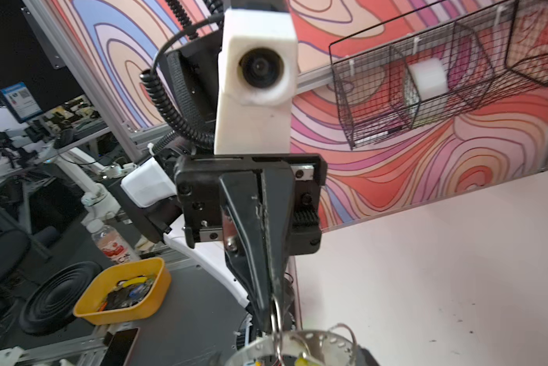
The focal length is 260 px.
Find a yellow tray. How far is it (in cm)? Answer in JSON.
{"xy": [129, 270], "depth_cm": 80.1}
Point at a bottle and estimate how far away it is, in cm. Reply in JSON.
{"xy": [108, 239], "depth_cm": 79.6}
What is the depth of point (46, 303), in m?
1.10
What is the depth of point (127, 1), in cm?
49.0
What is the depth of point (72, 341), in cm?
70.1
